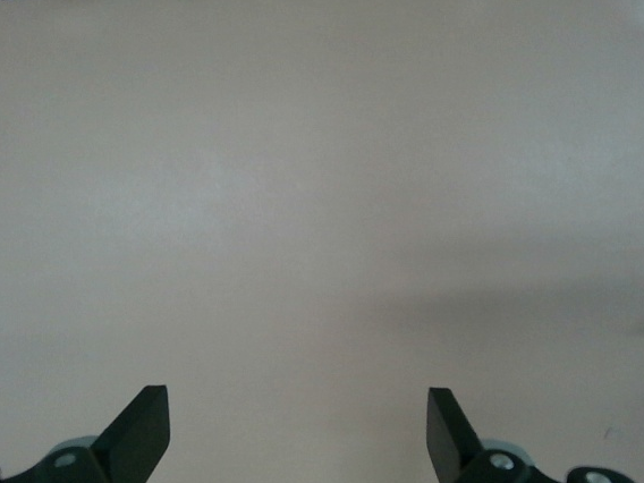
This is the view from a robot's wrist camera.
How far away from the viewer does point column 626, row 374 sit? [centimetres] That's 62.2 cm.
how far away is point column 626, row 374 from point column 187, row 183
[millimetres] 688 mm or so.
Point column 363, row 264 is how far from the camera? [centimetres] Point column 363, row 264 sits about 62.7 cm away.
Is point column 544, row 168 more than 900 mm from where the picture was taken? No.
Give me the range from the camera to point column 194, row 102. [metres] Approximately 0.622 m.
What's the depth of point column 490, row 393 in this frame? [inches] About 24.8 in.
